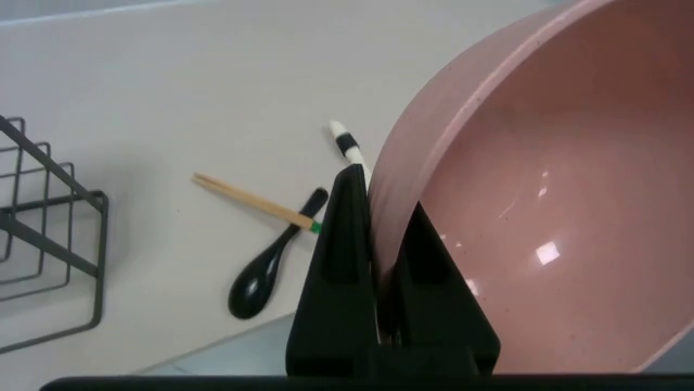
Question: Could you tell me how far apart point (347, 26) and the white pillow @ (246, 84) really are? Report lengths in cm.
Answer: can't see any white pillow

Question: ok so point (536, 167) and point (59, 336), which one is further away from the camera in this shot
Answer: point (59, 336)

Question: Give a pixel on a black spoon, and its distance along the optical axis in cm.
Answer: (271, 270), 34.8 cm

